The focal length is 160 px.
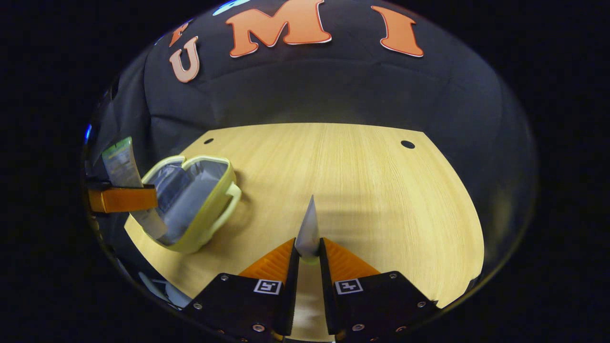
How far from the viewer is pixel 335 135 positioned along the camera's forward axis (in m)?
0.505

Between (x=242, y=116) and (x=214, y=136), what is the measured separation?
7.48 inches

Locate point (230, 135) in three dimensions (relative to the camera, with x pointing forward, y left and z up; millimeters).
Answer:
(610, 342, 211)

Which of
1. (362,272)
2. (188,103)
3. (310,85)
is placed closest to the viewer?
(362,272)

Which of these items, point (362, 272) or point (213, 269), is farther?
point (213, 269)

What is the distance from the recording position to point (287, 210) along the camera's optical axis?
307 millimetres

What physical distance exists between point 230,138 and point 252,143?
0.150m

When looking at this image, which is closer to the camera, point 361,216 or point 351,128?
point 361,216

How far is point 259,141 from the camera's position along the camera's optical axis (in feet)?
1.731

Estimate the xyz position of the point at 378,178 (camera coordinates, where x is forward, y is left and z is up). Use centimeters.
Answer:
(34.4, -17.7, -0.8)

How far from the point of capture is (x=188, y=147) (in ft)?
1.973

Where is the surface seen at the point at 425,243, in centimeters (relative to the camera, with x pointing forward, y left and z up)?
(20.5, -23.7, -15.1)

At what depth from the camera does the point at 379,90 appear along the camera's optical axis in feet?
1.348

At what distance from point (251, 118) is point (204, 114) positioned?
0.911ft

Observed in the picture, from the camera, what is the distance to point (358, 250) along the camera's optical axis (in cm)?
22.7

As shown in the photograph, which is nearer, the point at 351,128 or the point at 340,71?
the point at 340,71

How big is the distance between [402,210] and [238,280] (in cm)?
32.1

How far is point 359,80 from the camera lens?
0.398 meters

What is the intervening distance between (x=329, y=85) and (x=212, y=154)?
1.698 ft

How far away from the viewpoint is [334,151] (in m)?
0.438

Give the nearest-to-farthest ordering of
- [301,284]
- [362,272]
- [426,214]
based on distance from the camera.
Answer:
[362,272] < [301,284] < [426,214]

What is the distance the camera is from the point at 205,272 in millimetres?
201

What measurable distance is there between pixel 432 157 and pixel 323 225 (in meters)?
0.448
